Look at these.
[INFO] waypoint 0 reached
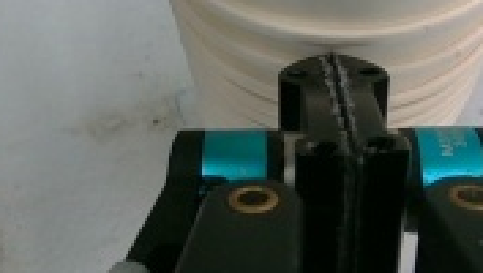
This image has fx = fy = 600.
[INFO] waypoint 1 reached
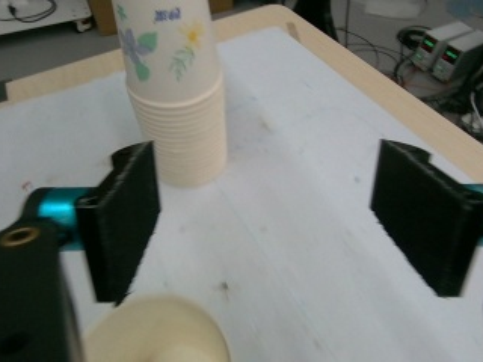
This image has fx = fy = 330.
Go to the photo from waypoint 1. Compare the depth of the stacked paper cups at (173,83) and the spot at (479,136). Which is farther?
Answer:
The spot at (479,136)
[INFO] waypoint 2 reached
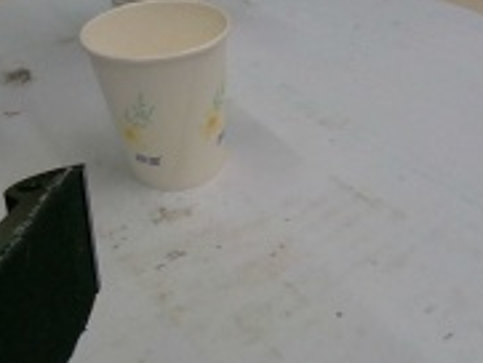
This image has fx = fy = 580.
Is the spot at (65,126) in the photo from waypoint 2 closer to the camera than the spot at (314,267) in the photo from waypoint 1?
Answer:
No
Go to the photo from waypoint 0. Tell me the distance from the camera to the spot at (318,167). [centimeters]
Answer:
8.6 centimeters
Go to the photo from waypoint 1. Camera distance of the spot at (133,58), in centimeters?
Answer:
20.1 centimeters
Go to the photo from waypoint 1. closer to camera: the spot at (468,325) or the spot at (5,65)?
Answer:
The spot at (468,325)
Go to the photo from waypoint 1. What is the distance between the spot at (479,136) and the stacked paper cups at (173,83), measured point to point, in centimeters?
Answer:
133.3 centimeters
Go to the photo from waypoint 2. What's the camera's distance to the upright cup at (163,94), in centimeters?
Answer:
27.5 centimeters
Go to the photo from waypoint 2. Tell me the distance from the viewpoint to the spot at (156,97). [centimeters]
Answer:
27.7 centimeters
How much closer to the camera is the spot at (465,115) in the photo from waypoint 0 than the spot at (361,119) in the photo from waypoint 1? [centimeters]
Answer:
14.3 centimeters
